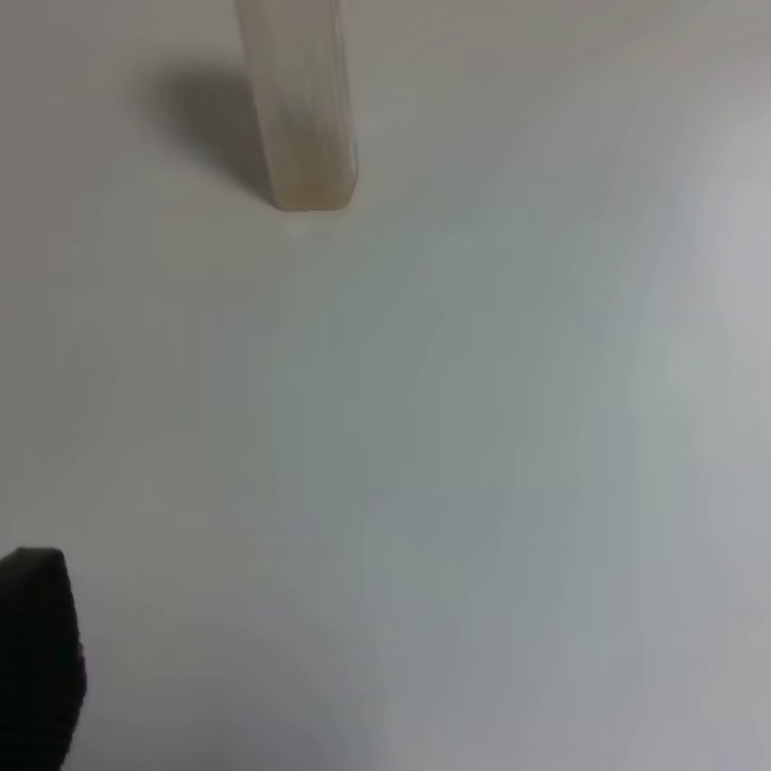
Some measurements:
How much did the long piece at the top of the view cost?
Can't tell from the photo.
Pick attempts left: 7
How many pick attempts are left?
7 pick attempts.
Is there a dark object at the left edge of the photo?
Yes, near the bottom.
In the image from the wrist camera, what shift lines the gripper up on the spot at pixel [296, 113] (cm)? Answer in a sentence.
Aligning the claw with the spot at pixel [296, 113] in the tool frame takes 7.8 centimetres to the left and 2.1 centimetres up.
How far forward is the spot at pixel [296, 113], measured from the fingertips along where the gripper points (cm)? Answer in a sentence.
Depth-wise, along the approach, the spot at pixel [296, 113] lies in front of the fingers by 36.5 centimetres.
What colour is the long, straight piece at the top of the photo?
It is a pale beige colour.
